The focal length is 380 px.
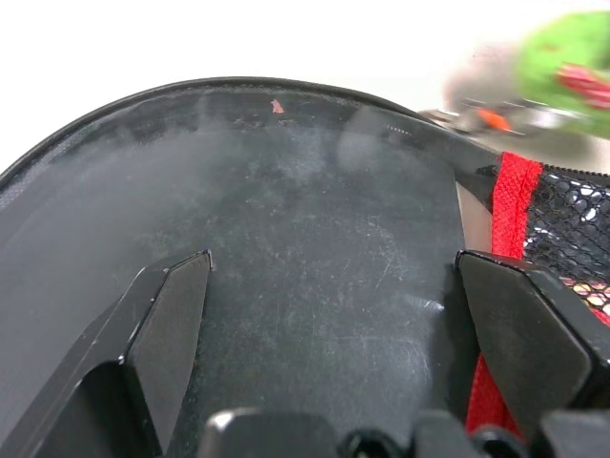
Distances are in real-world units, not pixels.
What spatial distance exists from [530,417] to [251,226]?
8.4 centimetres

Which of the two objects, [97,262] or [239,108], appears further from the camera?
[239,108]

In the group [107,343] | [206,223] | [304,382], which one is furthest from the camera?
[206,223]

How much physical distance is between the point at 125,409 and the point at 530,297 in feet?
0.248

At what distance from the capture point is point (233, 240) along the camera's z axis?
0.114 metres

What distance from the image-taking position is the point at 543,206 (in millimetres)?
107

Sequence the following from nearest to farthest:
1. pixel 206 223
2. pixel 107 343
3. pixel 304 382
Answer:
pixel 107 343 → pixel 304 382 → pixel 206 223

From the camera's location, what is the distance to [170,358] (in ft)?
0.238

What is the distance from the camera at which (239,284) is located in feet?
0.345

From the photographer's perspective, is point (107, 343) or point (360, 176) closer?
point (107, 343)

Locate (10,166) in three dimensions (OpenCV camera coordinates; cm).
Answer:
(-9.8, -2.2, 12.2)

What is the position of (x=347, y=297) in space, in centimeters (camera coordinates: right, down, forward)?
(1.2, 1.8, 10.3)

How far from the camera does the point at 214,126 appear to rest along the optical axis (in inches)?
5.43

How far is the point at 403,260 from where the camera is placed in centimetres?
10.9

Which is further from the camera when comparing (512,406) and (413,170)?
(413,170)

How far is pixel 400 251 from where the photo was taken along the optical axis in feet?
0.363

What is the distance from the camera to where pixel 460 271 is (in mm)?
106

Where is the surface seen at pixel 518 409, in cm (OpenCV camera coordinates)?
(4.3, 3.6, 7.5)

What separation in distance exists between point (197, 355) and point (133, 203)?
0.056 metres

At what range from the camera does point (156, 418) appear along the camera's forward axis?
2.54 inches

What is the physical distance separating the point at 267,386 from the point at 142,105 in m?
0.111

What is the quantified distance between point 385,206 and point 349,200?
0.038ft
